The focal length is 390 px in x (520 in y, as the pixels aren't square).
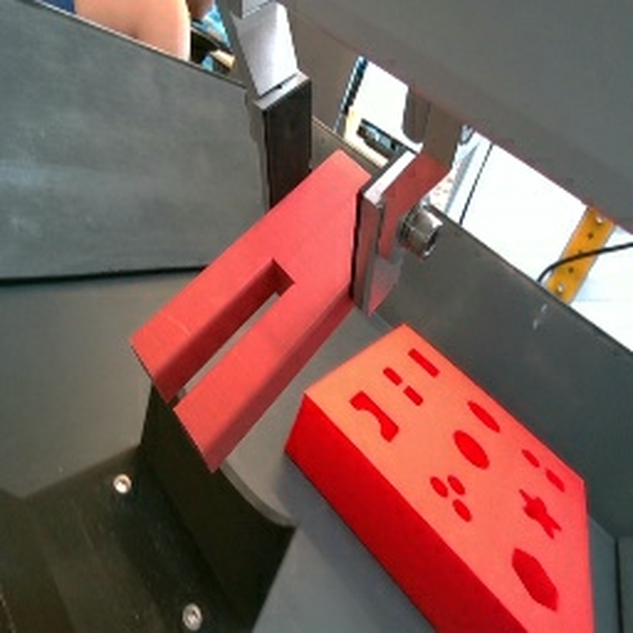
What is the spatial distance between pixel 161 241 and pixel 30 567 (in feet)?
0.97

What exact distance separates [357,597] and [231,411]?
206 millimetres

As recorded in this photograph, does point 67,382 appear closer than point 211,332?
No

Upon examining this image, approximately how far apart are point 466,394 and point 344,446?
19.9cm

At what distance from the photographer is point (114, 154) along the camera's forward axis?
1.334ft

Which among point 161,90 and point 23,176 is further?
point 161,90

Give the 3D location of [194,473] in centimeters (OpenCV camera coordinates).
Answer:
(-6.9, 7.0, 23.0)

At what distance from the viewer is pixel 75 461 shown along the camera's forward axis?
24.5 cm

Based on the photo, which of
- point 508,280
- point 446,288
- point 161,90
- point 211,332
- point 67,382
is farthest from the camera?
point 446,288

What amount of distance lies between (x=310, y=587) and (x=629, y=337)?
0.51 m

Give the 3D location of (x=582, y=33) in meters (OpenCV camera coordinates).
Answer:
(0.036, -0.028, 0.050)

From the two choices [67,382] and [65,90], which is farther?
[65,90]

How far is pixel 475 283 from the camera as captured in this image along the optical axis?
1.791 feet

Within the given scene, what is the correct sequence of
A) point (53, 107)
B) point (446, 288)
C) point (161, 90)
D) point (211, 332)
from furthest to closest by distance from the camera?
point (446, 288), point (161, 90), point (53, 107), point (211, 332)

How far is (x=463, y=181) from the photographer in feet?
2.02

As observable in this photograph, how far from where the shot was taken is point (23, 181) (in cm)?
33.7

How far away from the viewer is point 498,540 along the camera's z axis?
0.28m

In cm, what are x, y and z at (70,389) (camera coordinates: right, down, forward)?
(-17.5, 4.0, 28.0)

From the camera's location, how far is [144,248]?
0.42 meters

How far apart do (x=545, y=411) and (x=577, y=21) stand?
1.752ft

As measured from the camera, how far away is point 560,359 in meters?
0.49

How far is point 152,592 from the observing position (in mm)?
207

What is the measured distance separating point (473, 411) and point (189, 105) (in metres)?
0.45
